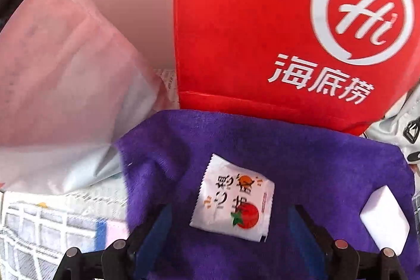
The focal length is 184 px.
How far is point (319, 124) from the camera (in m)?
0.167
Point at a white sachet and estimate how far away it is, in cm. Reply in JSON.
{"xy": [236, 199], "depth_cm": 14.8}
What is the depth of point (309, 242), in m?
0.078
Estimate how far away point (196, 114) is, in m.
0.146
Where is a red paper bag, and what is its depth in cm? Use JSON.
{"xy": [248, 41], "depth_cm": 9.3}
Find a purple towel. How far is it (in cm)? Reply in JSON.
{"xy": [263, 264], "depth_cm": 13.4}
